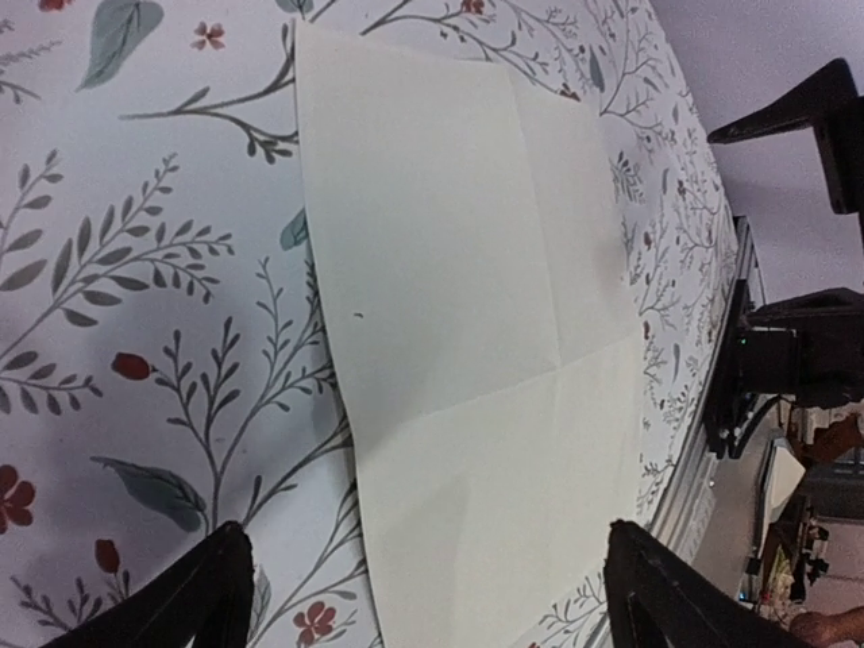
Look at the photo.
Would moving the gripper 20 centimeters in its pointing direction leave it still before the thin pale sheet near <483, 330>? (Y/N)

N

Should you shift left or right to be lined up with the thin pale sheet near <483, 330>?

right

Which way, up or down in its own camera frame, should the end effector shift to point directly at the thin pale sheet near <483, 330>?

up

